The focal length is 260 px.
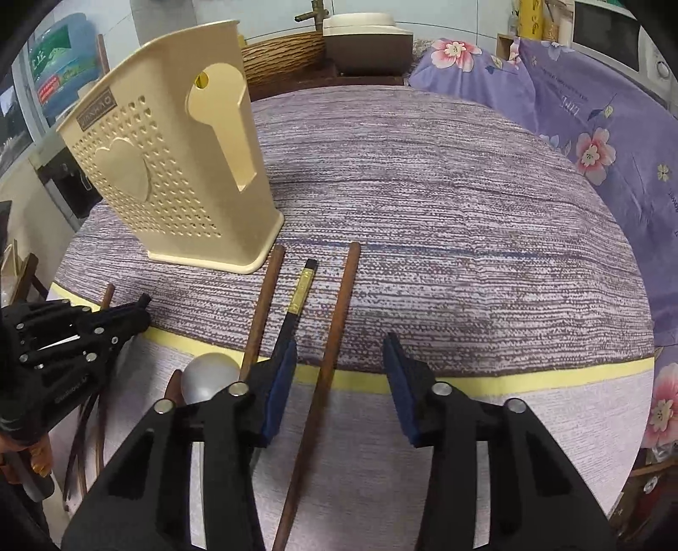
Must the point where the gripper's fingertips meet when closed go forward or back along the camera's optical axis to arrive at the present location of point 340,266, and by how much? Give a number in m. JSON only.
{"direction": "forward", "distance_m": 0.041}

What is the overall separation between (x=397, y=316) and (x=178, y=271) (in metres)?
0.171

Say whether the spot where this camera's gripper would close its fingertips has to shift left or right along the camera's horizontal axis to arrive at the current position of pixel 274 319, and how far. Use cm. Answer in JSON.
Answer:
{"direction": "left", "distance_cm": 4.0}

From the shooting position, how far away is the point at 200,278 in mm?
177

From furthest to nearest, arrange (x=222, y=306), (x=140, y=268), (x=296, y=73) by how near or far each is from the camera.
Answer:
(x=296, y=73) → (x=140, y=268) → (x=222, y=306)

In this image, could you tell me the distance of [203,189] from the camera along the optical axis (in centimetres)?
11.6

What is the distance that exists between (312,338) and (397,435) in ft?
0.231

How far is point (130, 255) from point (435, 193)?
303 millimetres

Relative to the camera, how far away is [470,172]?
21.7 centimetres

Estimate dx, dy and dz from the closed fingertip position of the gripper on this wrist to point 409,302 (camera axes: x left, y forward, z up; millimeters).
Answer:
(-40, 19, 19)

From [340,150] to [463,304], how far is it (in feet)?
0.674

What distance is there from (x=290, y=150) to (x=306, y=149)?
0.021 metres

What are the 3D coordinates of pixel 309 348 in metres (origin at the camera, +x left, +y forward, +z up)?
(0.017, 0.139, -0.041)

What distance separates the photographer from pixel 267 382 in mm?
77

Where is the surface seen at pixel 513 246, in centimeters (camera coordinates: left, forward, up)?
(-12.9, 16.1, 2.0)

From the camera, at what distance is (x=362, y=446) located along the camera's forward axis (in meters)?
0.105

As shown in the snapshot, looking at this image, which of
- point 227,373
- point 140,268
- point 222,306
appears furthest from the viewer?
point 140,268

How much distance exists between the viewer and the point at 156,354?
142mm

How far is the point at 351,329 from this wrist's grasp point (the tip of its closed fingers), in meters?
0.016

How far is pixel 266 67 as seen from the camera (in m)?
0.540

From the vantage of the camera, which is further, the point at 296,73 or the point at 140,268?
the point at 296,73

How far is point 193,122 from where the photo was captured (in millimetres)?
89

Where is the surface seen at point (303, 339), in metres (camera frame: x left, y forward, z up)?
(0.020, 0.142, -0.037)

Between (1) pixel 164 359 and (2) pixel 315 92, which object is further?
(2) pixel 315 92

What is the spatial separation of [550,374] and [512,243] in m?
0.100

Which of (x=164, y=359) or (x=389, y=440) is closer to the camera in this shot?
(x=389, y=440)

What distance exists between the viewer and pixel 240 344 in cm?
14.3
